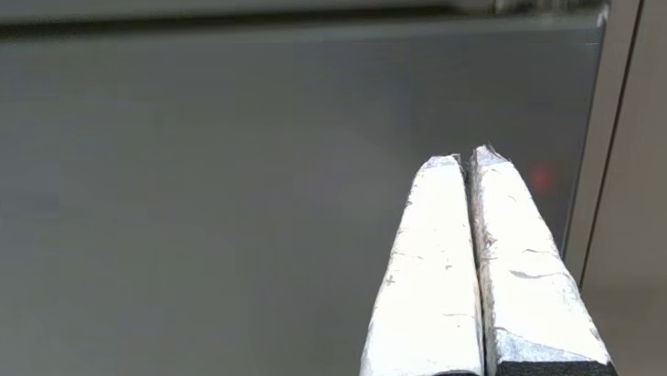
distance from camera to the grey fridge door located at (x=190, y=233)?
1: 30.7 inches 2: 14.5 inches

2

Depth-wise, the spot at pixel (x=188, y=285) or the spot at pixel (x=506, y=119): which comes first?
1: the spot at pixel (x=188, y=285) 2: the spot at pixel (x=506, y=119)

2

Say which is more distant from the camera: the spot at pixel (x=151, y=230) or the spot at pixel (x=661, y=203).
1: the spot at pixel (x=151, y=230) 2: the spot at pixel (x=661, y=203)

2

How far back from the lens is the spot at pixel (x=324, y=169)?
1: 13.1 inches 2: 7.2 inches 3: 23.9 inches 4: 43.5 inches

1

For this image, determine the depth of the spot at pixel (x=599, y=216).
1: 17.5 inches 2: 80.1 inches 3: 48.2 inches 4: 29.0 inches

1

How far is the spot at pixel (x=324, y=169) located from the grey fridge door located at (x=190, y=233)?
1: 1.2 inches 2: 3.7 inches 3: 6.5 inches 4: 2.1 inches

2

